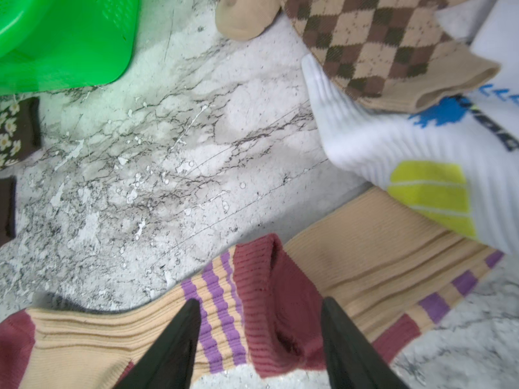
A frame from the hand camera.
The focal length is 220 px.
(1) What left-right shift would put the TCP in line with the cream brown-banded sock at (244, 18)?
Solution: Roughly 17 mm left for the cream brown-banded sock at (244, 18).
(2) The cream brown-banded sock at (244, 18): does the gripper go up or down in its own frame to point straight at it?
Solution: In the gripper frame, pointing straight at the cream brown-banded sock at (244, 18) requires the gripper to move up.
